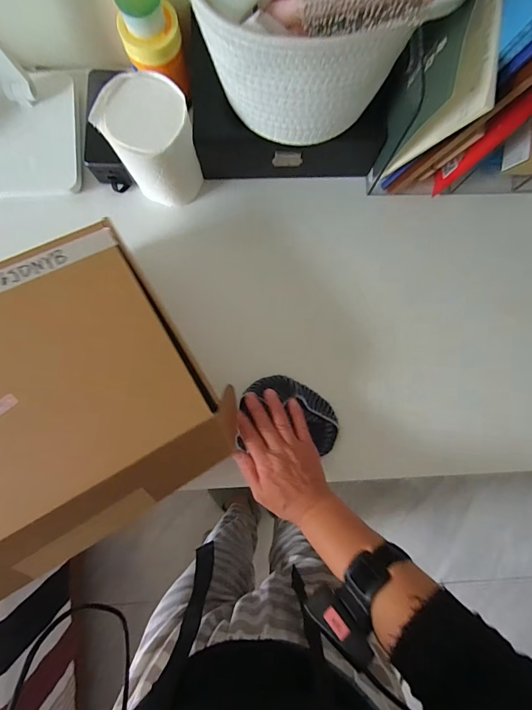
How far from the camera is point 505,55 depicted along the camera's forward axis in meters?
0.31

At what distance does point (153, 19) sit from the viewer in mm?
414

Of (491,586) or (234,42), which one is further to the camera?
(491,586)

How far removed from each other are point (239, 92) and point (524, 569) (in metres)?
1.66

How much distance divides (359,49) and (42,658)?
1304 millimetres

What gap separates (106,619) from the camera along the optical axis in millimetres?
1108

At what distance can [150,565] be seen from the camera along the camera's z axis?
1.19 metres

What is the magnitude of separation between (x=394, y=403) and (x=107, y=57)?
629mm

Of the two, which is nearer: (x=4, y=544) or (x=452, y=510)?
(x=4, y=544)

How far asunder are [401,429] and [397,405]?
0.03 metres

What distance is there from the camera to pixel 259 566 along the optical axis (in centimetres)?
89.1

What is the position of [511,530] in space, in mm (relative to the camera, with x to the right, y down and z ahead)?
(869, 621, 1310)

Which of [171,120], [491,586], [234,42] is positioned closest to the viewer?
[234,42]

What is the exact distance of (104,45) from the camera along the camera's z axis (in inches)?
19.99

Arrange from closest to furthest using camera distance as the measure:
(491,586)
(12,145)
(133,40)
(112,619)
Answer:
(133,40) → (12,145) → (112,619) → (491,586)

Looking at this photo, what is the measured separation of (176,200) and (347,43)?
0.27 meters

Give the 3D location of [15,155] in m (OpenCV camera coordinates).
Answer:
(-0.337, -0.268, 0.499)

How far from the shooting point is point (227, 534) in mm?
878

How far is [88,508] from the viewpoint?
0.37 metres

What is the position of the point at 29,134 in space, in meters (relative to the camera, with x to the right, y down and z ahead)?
(-0.319, -0.297, 0.500)

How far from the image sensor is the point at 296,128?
40.4 centimetres

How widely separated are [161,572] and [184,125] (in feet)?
4.11

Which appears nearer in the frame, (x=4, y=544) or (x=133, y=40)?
(x=4, y=544)
